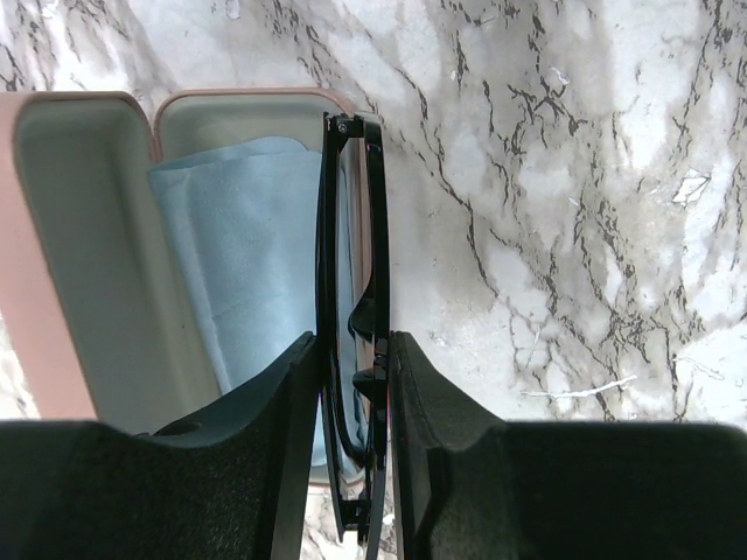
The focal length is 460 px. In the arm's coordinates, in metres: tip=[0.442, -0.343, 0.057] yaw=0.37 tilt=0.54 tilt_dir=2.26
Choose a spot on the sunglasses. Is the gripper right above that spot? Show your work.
Sunglasses: at (350, 233)
Spot straight below the gripper: (355, 342)
Offset right in the image ≈ -0.003 m
Offset up in the image ≈ 0.033 m
Image right, in the arm's axes = (cos(yaw), sin(yaw)) = (cos(0.37), sin(0.37)) = (0.932, 0.362)
Image up, in the arm's axes = (-sin(yaw), cos(yaw)) = (-0.362, 0.932)
Move = offset right × image right + offset up × image up = -0.003 × (0.932, 0.362) + 0.033 × (-0.362, 0.932) = (-0.015, 0.030) m
Goal = tip + move = (0.442, -0.343) + (-0.015, 0.030) = (0.427, -0.313) m
Length of the move = √((-0.015)² + 0.030²) = 0.034 m
Lined up (within 0.02 m)? 0.034 ≥ 0.02, so no
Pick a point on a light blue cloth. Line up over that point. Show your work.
Light blue cloth: at (239, 257)
Spot straight below the gripper: (355, 342)
Offset right in the image ≈ -0.048 m
Offset up in the image ≈ 0.020 m
Image right, in the arm's axes = (cos(yaw), sin(yaw)) = (cos(0.37), sin(0.37)) = (0.932, 0.362)
Image up, in the arm's axes = (-sin(yaw), cos(yaw)) = (-0.362, 0.932)
Move = offset right × image right + offset up × image up = -0.048 × (0.932, 0.362) + 0.020 × (-0.362, 0.932) = (-0.052, 0.001) m
Goal = tip + move = (0.442, -0.343) + (-0.052, 0.001) = (0.390, -0.342) m
Length of the move = √((-0.052)² + 0.001²) = 0.052 m
Lined up already (within 0.02 m)? 0.052 ≥ 0.02, so no
